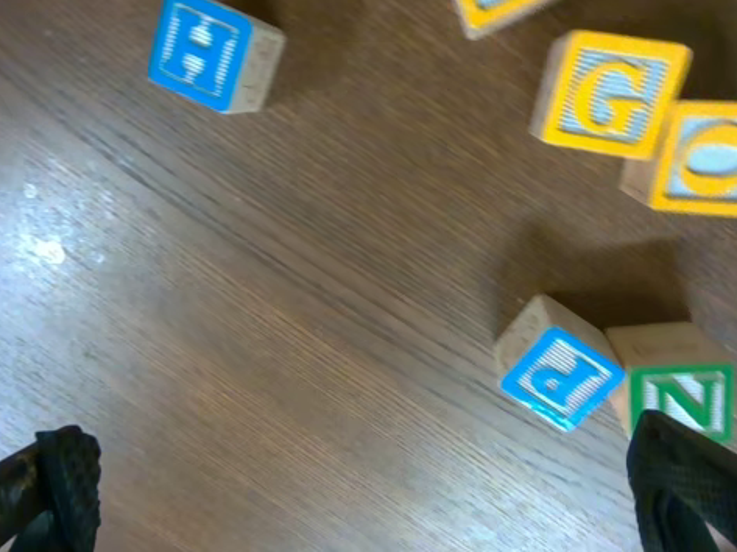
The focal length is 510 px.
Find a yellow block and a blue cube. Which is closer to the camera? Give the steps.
Yellow block: at (616, 75), depth: about 13.8 cm
Blue cube: at (217, 47), depth: about 16.2 cm
Compare the depths: 13.8 < 16.2
Closer: yellow block
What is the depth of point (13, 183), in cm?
23.1
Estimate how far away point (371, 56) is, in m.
0.181
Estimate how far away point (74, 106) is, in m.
0.212
